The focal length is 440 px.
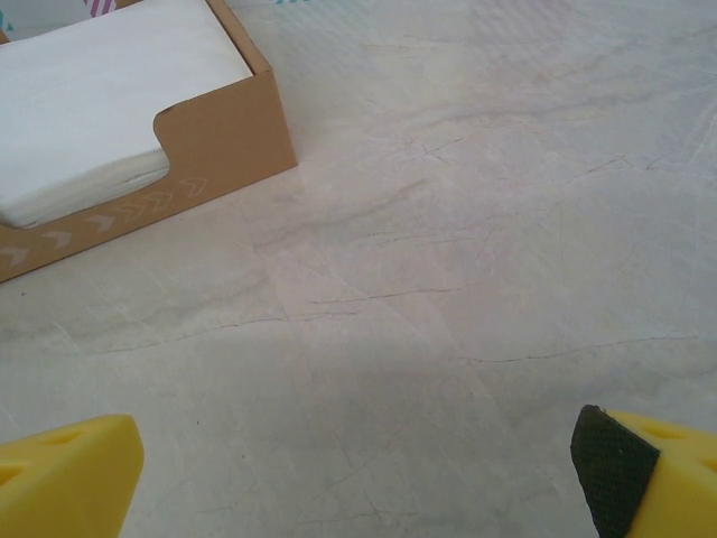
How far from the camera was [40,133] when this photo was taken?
0.715 ft

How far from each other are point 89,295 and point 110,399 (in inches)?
2.39

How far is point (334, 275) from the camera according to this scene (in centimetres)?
20.0

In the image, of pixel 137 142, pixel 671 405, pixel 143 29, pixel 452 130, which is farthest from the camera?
pixel 143 29

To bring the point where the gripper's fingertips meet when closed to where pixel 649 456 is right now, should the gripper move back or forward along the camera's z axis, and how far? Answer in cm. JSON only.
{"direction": "back", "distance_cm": 2.2}

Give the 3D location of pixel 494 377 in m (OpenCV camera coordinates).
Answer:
(0.052, 0.039, 0.162)

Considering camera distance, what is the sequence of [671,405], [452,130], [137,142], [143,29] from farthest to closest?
[143,29]
[452,130]
[137,142]
[671,405]

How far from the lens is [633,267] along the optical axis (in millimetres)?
184

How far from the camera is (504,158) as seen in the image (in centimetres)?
23.4

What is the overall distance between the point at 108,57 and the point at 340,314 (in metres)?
0.235

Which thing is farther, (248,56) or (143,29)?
(143,29)

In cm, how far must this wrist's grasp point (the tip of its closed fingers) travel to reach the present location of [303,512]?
6.9

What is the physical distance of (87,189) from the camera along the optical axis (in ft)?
0.682

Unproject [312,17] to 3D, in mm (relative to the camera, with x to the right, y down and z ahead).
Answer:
(-35, -212, 367)

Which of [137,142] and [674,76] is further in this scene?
[674,76]

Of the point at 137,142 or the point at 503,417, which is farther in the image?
the point at 137,142

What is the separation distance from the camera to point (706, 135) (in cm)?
22.6

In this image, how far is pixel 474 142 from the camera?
0.802 feet

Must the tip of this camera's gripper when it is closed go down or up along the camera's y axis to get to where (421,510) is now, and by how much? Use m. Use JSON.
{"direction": "down", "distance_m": 0.041}

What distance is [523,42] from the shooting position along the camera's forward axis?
30.3 centimetres

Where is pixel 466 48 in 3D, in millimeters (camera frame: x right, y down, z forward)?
(79, -155, 306)

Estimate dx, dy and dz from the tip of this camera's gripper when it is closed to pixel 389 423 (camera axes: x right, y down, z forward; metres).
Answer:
(0.011, 0.019, 0.064)

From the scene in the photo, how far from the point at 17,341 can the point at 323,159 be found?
0.572 ft

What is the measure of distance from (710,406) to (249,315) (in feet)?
0.571

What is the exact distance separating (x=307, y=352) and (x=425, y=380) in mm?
48

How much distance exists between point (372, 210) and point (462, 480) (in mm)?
129

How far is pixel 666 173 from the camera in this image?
21.4 cm
